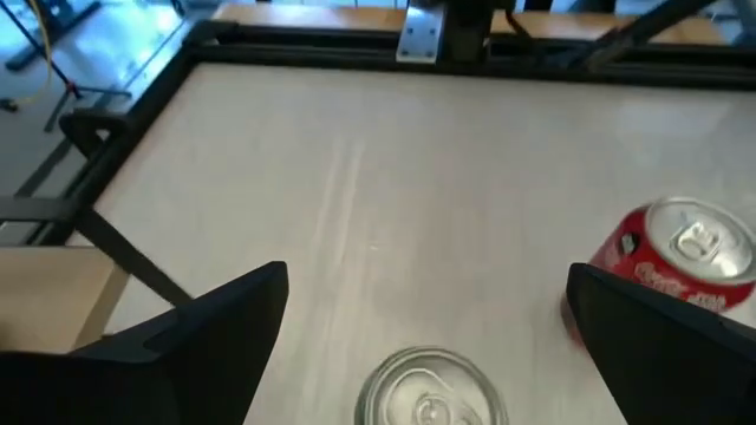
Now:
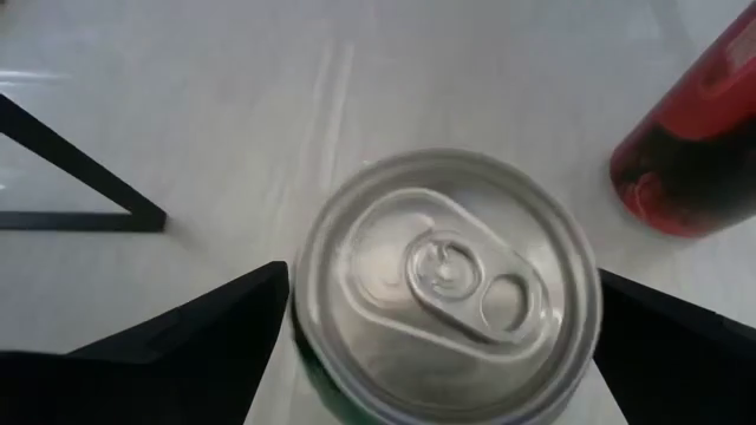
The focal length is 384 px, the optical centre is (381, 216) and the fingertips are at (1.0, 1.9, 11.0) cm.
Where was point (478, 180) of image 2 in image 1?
[455, 365]
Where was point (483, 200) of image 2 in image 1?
[456, 377]
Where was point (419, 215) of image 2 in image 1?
[423, 383]
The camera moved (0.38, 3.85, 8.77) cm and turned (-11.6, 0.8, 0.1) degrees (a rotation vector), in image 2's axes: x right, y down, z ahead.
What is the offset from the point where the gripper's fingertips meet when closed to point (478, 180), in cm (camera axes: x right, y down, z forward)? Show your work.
Same point in image 1: (455, 365)
Lens distortion: small
With the camera's turn undone = (455, 365) rotated by (11.6, -0.8, -0.1) degrees = (446, 281)
Shift in y = 281 - 180 = 101 px
Pixels from centre = 281 - 216 = 65 px
Depth = (focal length * move down - pixels from centre * move ahead) / shift = (384 * 3.85 - 65 * 8.77) / 101 = (1478.4 - 570.05) / 101 = 908.35 / 101 = 9.0 cm
Right of the camera = (x - centre x) * depth / focal length = (478 - 381) * 9.0 / 384 = 2.3 cm
Down from the camera = (y - centre y) * depth / focal length = (180 - 216) * 9.0 / 384 = -0.8 cm
From the fingertips = (right, down, depth) - fingertips = (2.3, -0.8, 9.0) - (1.0, 1.9, 11.0) = (1.3, -2.7, -2.0) cm
Between the fingers? no
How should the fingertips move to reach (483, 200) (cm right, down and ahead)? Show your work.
Same point in image 1: (456, 377)
Lens distortion: small
With the camera's turn undone = (456, 377) rotated by (11.6, -0.8, -0.1) degrees = (446, 291)
Shift in y = 291 - 200 = 91 px
Pixels from centre = 291 - 216 = 75 px
Depth = (focal length * move down - pixels from centre * move ahead) / shift = (384 * 3.85 - 75 * 8.77) / 91 = (1478.4 - 657.75) / 91 = 820.65 / 91 = 9.0 cm
Right of the camera = (x - centre x) * depth / focal length = (483 - 381) * 9.0 / 384 = 2.4 cm
Down from the camera = (y - centre y) * depth / focal length = (200 - 216) * 9.0 / 384 = -0.4 cm
From the fingertips = (right, down, depth) - fingertips = (2.4, -0.4, 9.0) - (1.0, 1.9, 11.0) = (1.4, -2.3, -2.0) cm
Between the fingers? no
